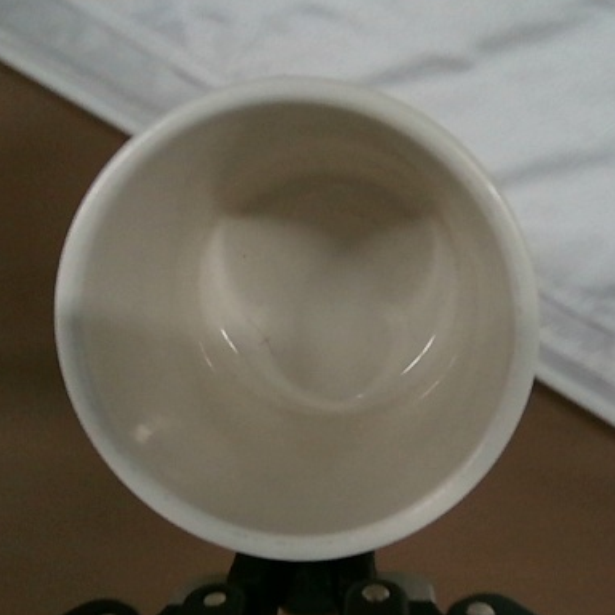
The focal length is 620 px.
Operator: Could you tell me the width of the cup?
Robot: approximately 3.8 in
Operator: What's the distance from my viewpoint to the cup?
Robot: approximately 8.2 in
